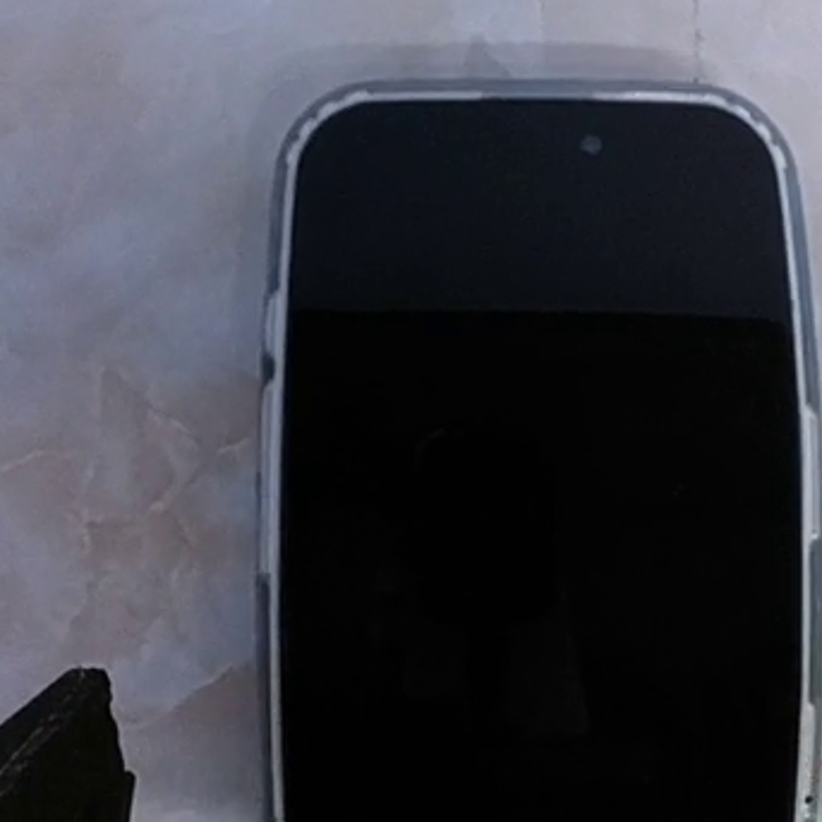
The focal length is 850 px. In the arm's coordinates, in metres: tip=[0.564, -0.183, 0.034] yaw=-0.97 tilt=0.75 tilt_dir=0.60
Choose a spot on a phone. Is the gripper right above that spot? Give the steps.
Phone: pixel (545, 585)
Where the gripper would land: (475, 710)
Error right in the picture ≈ 0.009 m
Error up in the picture ≈ 0.017 m
Picture right, in the arm's axes = (cos(yaw), sin(yaw)) = (cos(-0.97), sin(-0.97)) = (0.565, -0.825)
Picture up, in the arm's axes = (-sin(yaw), cos(yaw)) = (0.825, 0.565)
Move = error right * picture right + error up * picture up = 0.009 * (0.565, -0.825) + 0.017 * (0.825, 0.565) = (0.019, 0.002) m
Target = tip + move = (0.564, -0.183) + (0.019, 0.002) = (0.583, -0.181) m
Length of the move = sqrt(0.019^2 + 0.002^2) = 0.019 m
Lined up (within 0.02 m)? 0.019 < 0.02, so yes
